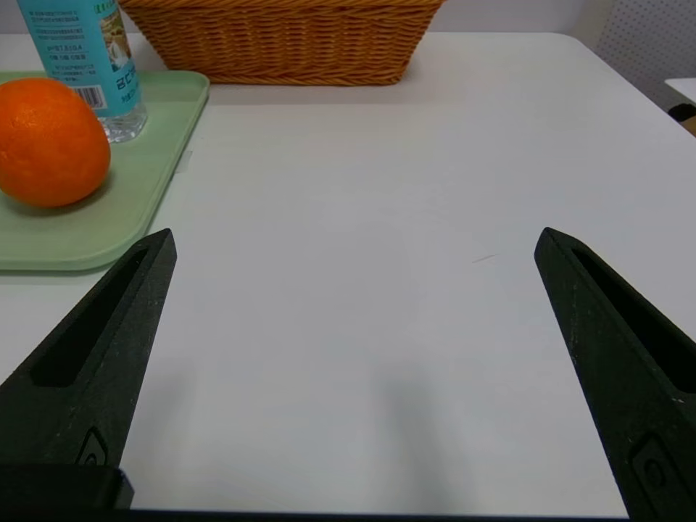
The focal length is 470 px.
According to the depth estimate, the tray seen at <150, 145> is 14.1 inches from the camera.
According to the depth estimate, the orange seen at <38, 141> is 9.8 inches from the camera.
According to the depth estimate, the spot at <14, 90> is 9.9 inches from the camera.
